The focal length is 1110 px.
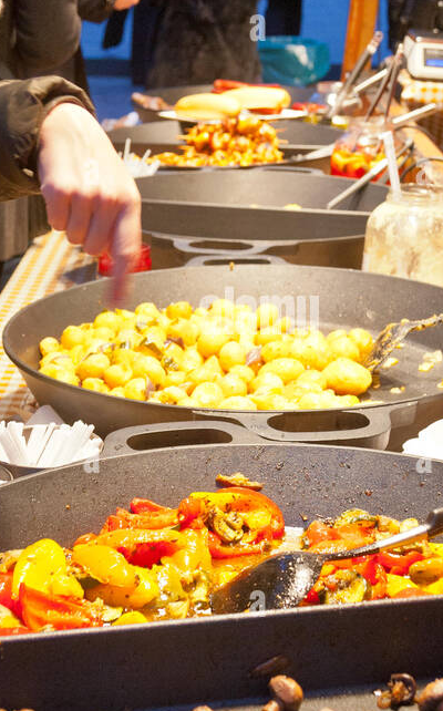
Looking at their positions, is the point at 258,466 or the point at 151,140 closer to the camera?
the point at 258,466

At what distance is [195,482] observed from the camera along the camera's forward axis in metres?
1.49

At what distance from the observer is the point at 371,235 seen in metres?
2.47

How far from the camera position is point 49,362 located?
1.90 m

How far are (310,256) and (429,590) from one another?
1.43 m

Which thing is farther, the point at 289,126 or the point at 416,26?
the point at 416,26

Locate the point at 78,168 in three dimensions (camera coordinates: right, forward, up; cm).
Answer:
(-17, 137, 23)

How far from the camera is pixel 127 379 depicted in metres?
1.86

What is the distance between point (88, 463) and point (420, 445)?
504 millimetres

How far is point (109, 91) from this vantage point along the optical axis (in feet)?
35.6

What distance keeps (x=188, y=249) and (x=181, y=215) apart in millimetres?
188

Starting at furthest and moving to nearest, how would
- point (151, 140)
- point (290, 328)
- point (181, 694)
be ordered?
point (151, 140) → point (290, 328) → point (181, 694)

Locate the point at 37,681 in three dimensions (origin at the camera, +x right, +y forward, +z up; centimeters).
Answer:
(-18, 109, -32)

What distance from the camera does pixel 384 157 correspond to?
310 centimetres

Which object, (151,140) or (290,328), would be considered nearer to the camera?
(290,328)

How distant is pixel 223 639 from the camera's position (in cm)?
112

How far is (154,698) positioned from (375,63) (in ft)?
29.2

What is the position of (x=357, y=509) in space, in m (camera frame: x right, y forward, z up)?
(0.18, 1.49, -0.21)

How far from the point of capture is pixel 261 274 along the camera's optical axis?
93.1 inches

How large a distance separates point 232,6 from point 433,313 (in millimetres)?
4502

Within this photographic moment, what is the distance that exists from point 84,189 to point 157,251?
52.8 inches

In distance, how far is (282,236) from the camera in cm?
266

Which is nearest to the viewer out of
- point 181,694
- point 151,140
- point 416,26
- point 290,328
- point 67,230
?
point 181,694
